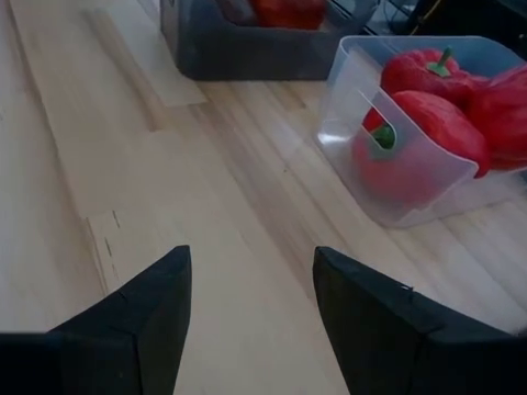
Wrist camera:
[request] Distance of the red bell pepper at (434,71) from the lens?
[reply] About 11.4 inches.
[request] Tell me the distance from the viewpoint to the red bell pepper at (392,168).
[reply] About 9.7 inches.
